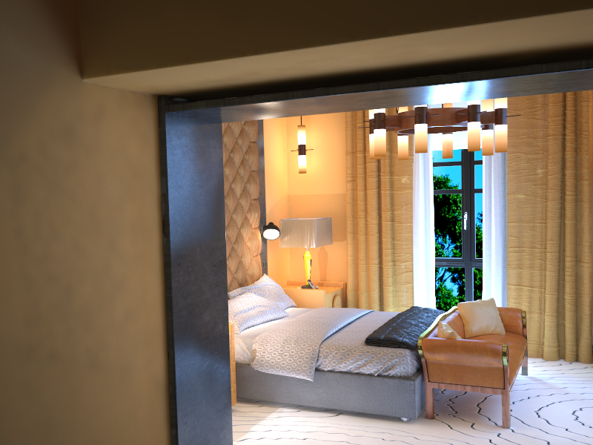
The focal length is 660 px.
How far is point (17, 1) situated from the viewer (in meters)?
2.51

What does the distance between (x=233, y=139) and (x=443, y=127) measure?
6.64ft

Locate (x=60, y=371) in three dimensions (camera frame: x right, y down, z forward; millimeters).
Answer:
(-983, 622, 2674)

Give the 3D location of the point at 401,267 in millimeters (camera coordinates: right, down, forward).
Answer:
(1120, 482, 7084)

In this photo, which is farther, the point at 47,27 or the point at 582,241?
the point at 582,241

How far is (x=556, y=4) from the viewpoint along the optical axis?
2078 millimetres

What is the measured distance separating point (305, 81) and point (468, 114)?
6.42ft

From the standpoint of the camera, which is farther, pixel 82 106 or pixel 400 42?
pixel 82 106

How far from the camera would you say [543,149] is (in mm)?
6481

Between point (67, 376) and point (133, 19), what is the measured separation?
151 centimetres

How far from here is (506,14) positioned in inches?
84.1

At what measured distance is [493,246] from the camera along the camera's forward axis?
6.69m

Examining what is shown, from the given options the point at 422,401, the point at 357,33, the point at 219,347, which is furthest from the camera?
the point at 422,401

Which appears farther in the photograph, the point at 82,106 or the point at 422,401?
the point at 422,401

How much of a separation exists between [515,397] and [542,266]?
1694 mm

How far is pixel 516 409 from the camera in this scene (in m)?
5.03

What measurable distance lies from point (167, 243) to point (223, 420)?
1.18 metres

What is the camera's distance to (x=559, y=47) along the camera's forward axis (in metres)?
2.57

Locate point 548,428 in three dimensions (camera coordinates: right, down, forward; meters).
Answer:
(1.75, 1.43, 4.61)

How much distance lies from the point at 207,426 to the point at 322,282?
3956 millimetres

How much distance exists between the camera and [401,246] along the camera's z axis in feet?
23.2

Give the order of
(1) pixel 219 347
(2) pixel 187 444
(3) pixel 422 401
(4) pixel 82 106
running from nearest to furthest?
(4) pixel 82 106, (2) pixel 187 444, (1) pixel 219 347, (3) pixel 422 401

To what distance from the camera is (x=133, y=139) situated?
3152mm
